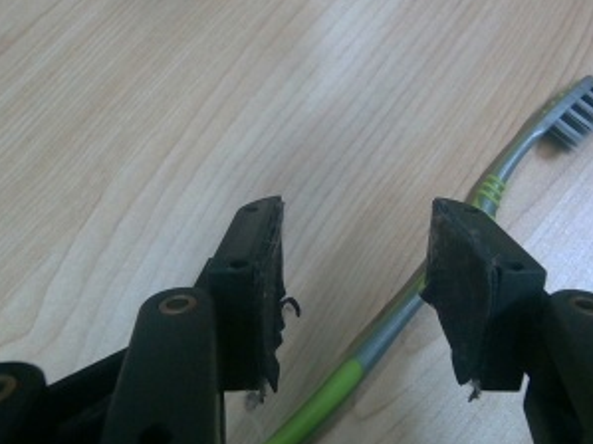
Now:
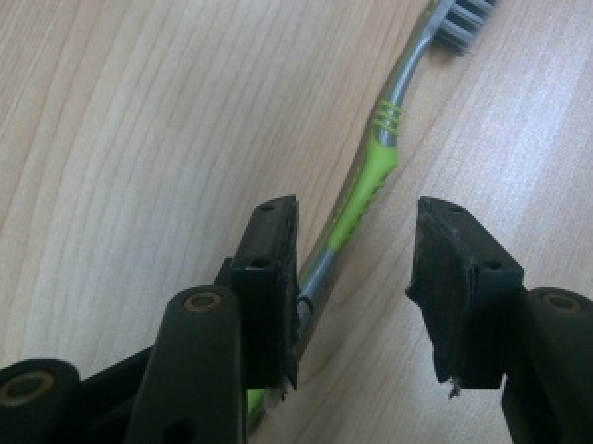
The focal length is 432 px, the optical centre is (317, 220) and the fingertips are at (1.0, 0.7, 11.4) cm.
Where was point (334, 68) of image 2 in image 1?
[449, 140]
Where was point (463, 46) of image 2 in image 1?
[571, 145]
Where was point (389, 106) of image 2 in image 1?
[496, 180]
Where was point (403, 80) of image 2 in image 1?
[513, 161]
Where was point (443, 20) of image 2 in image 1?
[557, 119]
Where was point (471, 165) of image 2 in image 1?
[560, 251]
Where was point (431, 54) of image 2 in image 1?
[538, 147]
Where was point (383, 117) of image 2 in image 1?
[489, 189]
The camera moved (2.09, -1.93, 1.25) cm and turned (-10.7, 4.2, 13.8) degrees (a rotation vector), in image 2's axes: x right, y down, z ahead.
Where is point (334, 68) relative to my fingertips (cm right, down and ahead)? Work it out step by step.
In image 1: (449, 140)
Lens distortion: small
With the camera's turn undone = (449, 140) rotated by (10.7, -4.2, -13.8) degrees = (389, 28)
Disparity in x = 389 - 334 = 55 px
Pixels from centre = 389 - 317 = 72 px
Depth = (focal length · move right - pixels from centre · move ahead) / disparity = (432 · 2.09 - 72 · 1.25) / 55 = (902.88 - 90) / 55 = 812.88 / 55 = 14.8 cm
Right of the camera = (x - centre x) · depth / focal length = (334 - 317) · 14.8 / 432 = 0.6 cm
Down from the camera = (y - centre y) · depth / focal length = (68 - 220) · 14.8 / 432 = -5.2 cm
Offset = (right, down, depth) - fingertips = (0.6, -5.2, 14.8) - (1.0, 0.7, 11.4) = (-0.4, -5.9, 3.4) cm
Between the fingers? no
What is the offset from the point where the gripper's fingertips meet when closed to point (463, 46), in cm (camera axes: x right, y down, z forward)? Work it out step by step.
In image 1: (571, 145)
Lens distortion: small
With the camera's turn undone = (571, 145) rotated by (10.7, -4.2, -13.8) degrees = (510, 6)
Disparity in x = 510 - 463 = 47 px
Pixels from centre = 510 - 317 = 193 px
Depth = (focal length · move right - pixels from centre · move ahead) / disparity = (432 · 2.09 - 193 · 1.25) / 47 = (902.88 - 241.25) / 47 = 661.63 / 47 = 14.1 cm
Right of the camera = (x - centre x) · depth / focal length = (463 - 317) · 14.1 / 432 = 4.8 cm
Down from the camera = (y - centre y) · depth / focal length = (46 - 220) · 14.1 / 432 = -5.7 cm
Offset = (right, down, depth) - fingertips = (4.8, -5.7, 14.1) - (1.0, 0.7, 11.4) = (3.8, -6.4, 2.7) cm
Between the fingers? no
